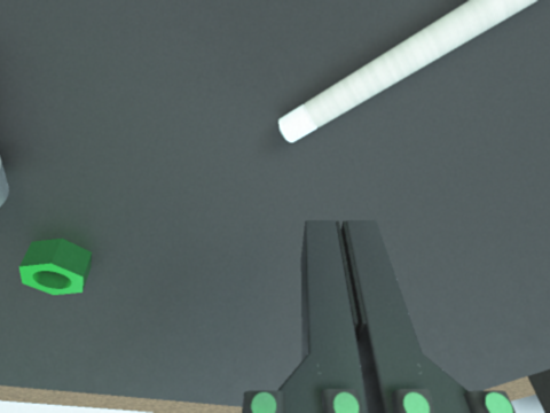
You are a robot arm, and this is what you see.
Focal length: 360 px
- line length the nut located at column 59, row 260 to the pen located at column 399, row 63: 19.1 centimetres
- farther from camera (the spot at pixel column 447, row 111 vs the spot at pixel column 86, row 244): the spot at pixel column 86, row 244
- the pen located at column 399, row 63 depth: 12.1 centimetres
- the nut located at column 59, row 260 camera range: 19.3 centimetres
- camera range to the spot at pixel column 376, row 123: 15.1 centimetres
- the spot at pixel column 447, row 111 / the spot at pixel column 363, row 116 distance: 3.4 centimetres
